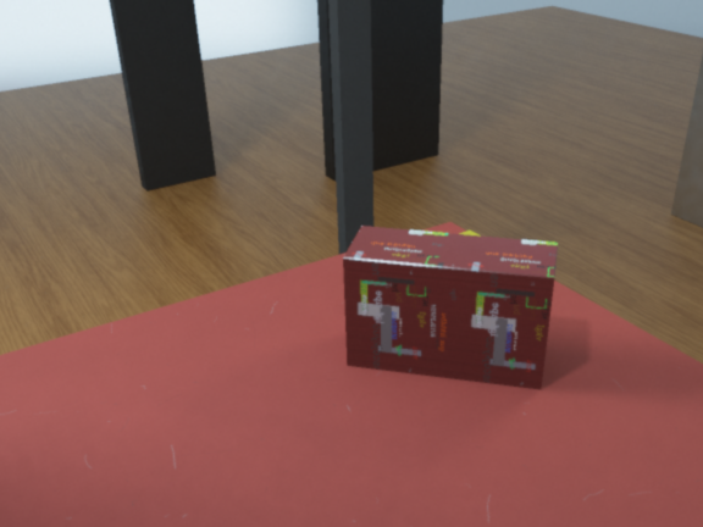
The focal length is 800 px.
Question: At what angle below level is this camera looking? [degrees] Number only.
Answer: 27

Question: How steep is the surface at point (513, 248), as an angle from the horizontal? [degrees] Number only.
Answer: 0

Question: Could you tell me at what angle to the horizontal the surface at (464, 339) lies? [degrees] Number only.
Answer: 90

